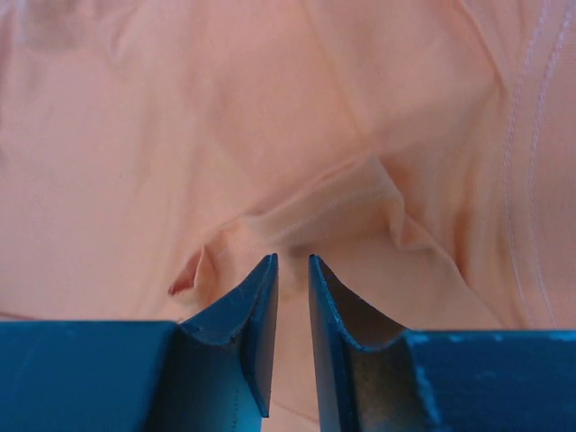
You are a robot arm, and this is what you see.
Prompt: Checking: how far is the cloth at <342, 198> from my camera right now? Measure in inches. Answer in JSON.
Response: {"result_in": 5.9}

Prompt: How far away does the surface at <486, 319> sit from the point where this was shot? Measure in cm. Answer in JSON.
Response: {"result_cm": 16.5}

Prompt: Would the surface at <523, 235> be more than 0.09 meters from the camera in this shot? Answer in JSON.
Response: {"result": true}

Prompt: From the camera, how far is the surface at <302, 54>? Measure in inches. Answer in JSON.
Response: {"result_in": 6.4}

